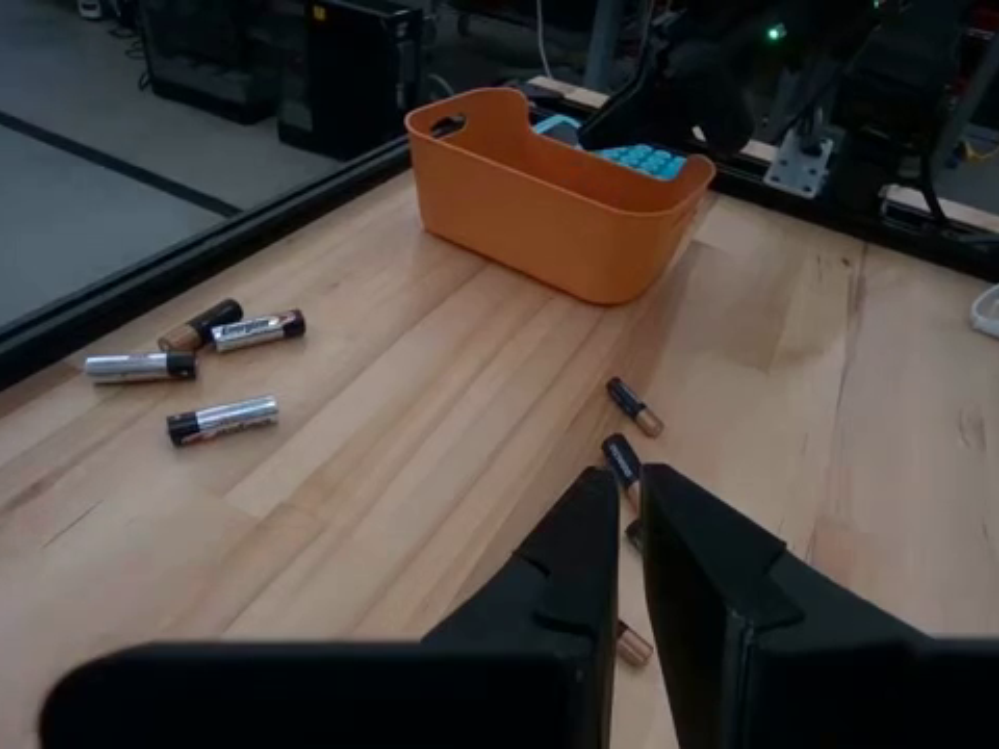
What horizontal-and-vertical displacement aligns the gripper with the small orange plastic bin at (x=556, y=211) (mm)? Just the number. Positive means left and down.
(+12, -10)

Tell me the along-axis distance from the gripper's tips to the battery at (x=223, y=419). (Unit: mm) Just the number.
200

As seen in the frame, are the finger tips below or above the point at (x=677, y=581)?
above

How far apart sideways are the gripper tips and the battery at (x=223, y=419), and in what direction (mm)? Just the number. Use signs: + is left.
+172

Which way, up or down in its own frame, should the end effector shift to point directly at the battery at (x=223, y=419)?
down

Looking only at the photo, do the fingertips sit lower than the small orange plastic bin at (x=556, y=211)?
yes

